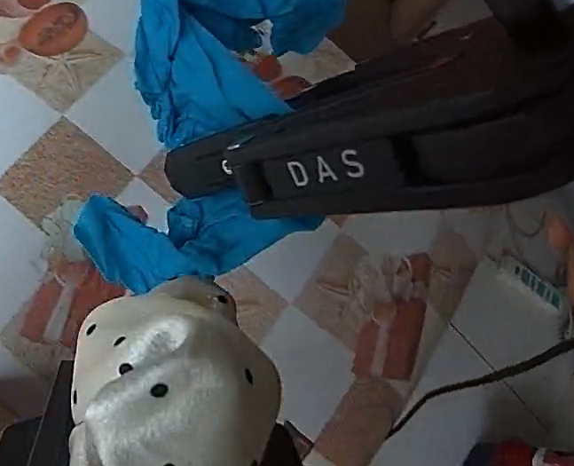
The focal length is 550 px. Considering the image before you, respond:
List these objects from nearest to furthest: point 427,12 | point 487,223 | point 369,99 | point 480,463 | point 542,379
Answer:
point 369,99
point 487,223
point 427,12
point 480,463
point 542,379

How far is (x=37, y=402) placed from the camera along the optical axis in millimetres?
270

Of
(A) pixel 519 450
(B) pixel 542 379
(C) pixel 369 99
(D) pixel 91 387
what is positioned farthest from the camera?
(B) pixel 542 379

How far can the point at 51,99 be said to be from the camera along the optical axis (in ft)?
1.050

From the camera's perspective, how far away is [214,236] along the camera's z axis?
0.171m

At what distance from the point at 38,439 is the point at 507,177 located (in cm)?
8.9

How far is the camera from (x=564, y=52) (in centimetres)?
7.9

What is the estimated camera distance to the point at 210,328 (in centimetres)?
9.3

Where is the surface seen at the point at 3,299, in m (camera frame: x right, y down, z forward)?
(-0.158, 0.038, 0.276)

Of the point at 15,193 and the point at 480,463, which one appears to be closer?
the point at 15,193

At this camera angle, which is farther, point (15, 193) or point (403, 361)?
point (403, 361)

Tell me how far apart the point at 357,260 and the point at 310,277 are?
3.8cm

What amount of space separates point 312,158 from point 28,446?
0.075 meters

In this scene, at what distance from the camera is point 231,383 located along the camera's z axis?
0.087 metres

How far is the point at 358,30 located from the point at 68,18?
0.367 m

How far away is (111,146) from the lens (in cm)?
32.8

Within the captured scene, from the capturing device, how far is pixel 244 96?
174mm

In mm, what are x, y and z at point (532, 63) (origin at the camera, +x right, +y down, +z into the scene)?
(41, -27, 80)

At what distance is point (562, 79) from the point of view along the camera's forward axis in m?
0.077

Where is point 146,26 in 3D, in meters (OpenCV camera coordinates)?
(-0.047, -0.074, 0.179)

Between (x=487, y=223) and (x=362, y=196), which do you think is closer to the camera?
(x=362, y=196)

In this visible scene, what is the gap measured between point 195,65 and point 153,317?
0.357 ft

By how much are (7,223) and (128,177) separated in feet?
0.264
